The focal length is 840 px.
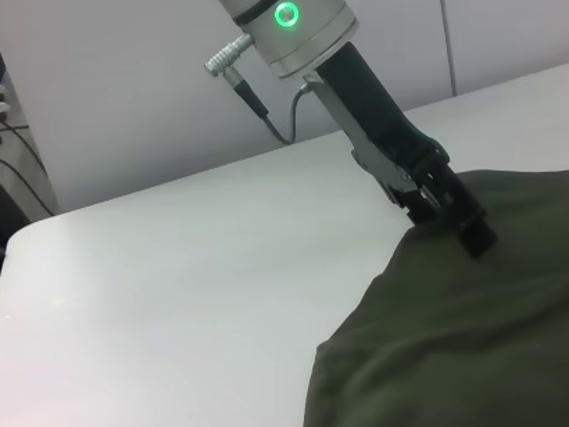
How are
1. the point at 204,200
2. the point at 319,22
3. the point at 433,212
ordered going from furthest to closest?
the point at 204,200 → the point at 433,212 → the point at 319,22

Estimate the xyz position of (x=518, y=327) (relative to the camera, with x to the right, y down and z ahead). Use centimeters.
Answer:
(12.4, 6.1, 45.4)

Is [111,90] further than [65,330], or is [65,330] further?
[111,90]

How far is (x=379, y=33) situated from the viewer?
773 mm

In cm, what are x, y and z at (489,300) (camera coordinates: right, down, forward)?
(11.6, 4.9, 48.3)

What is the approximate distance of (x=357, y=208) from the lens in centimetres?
62.9

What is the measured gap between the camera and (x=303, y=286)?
547 millimetres

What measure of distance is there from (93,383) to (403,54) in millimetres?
438

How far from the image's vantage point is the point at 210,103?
76.7 cm

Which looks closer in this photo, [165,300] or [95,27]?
[165,300]

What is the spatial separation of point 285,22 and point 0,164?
138.8 centimetres

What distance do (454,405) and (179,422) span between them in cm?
14.5

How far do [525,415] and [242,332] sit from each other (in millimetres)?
183

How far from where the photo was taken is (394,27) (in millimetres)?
773

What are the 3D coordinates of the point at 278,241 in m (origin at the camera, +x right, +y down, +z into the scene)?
(-0.005, 0.021, 0.611)

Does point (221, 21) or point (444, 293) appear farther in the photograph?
point (221, 21)

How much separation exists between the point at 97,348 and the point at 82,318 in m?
0.05

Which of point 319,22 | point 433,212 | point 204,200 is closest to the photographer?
point 319,22

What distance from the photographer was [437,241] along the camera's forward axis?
1.816 feet

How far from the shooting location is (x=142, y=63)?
29.19 inches

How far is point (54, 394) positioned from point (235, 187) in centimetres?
27.0

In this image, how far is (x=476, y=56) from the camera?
0.80 m

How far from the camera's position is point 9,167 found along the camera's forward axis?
1.72 metres
